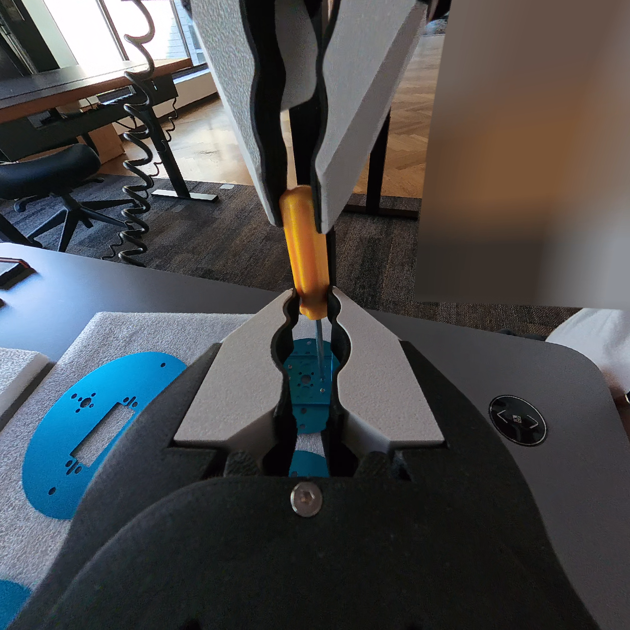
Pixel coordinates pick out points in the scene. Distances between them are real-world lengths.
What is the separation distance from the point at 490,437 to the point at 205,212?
211.9cm

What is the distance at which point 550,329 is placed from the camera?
3.461 feet

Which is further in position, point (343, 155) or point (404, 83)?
point (404, 83)

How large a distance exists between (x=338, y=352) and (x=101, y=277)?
35.7cm

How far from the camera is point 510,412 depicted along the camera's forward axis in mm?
187

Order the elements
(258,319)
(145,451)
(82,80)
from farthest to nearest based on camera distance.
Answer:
(82,80) > (258,319) > (145,451)

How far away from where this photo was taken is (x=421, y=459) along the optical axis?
6.0cm

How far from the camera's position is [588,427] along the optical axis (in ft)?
0.583

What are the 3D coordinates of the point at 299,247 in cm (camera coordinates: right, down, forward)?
(-0.7, -2.9, 11.4)

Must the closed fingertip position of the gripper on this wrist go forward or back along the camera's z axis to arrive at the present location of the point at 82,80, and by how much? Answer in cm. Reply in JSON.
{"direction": "forward", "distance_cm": 95.7}

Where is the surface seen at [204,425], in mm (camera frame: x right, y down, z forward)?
(-28, 28, 68)

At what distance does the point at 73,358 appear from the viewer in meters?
0.244

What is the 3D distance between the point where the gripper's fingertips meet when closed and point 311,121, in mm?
489

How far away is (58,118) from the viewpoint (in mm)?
1023

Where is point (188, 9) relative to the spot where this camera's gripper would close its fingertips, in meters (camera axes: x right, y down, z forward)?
(-0.038, -0.079, -0.072)

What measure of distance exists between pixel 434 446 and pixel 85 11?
4920mm

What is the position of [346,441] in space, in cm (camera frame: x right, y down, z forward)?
(0.9, 3.5, 7.4)

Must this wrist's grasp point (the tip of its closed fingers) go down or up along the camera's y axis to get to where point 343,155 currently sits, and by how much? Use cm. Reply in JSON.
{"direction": "up", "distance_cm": 3.8}

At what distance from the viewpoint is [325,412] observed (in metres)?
0.193

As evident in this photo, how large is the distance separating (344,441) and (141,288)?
12.59 inches

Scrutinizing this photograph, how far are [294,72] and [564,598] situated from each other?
164mm

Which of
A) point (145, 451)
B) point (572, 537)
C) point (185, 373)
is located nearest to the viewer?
point (145, 451)

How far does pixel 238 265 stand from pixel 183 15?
16.069 feet

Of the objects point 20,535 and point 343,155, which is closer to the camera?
point 343,155

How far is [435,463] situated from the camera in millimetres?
59

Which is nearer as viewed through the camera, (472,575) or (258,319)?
(472,575)

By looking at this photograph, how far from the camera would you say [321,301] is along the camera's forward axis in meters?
0.134
